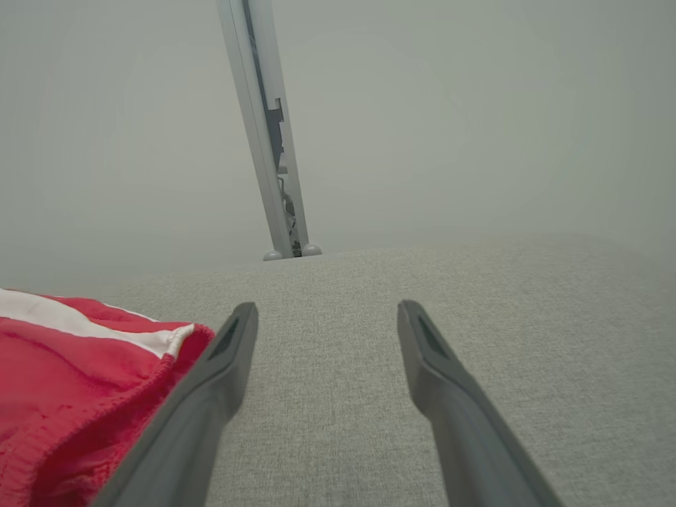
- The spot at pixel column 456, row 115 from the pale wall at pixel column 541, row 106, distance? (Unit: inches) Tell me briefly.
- Just about 5.5 in.
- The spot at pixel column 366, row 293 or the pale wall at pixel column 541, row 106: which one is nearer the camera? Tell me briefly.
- The spot at pixel column 366, row 293 is in front.
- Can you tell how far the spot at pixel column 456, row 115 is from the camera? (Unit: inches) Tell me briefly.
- 23.5 in.
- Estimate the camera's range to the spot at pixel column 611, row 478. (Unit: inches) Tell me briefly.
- Somewhere near 5.6 in.
